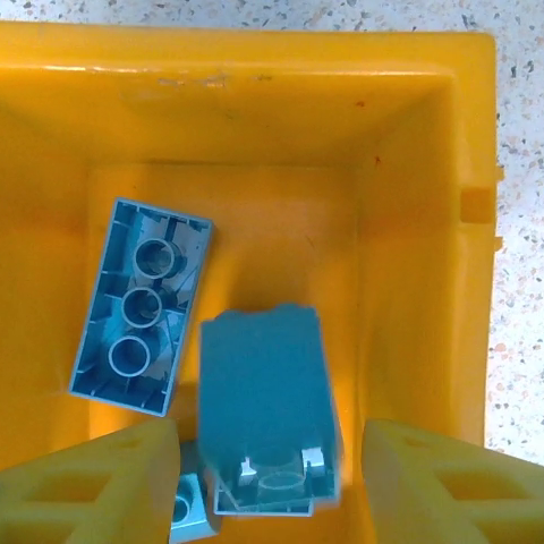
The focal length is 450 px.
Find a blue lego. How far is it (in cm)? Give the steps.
Location: (129, 351)
Edges: (117, 403), (164, 209)
Size in the image = sqrt((164 - 117)^2 + (403 - 209)^2) = 200 px
True size ≈ 6.2 cm
Depth = focal length * true size / size in the image = 450 * 6.2 / 200 = 13.9 cm
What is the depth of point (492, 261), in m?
0.089
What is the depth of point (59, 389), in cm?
13.5
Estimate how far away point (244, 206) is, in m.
0.161
